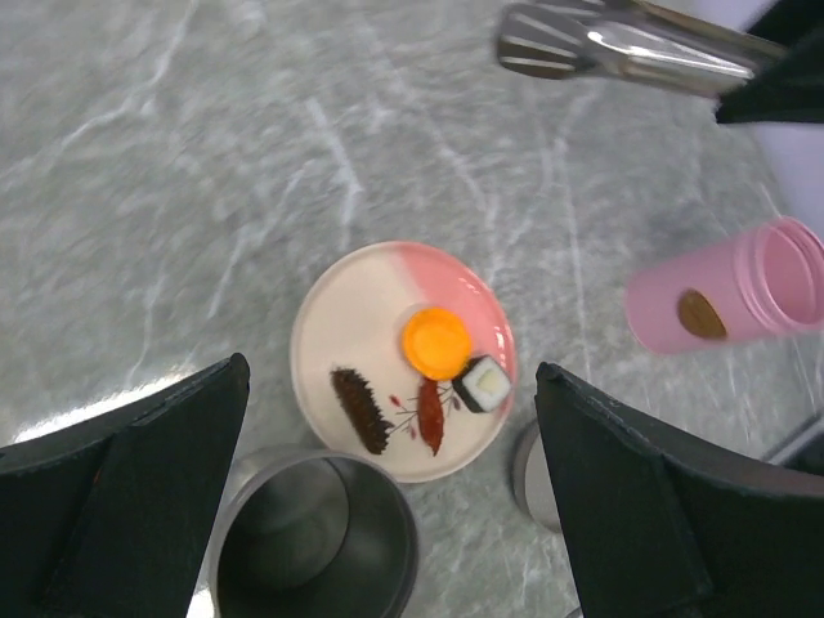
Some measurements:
- What would you say the width of the small oval brown-gold label is? In cm, please. Number only.
= 3.4
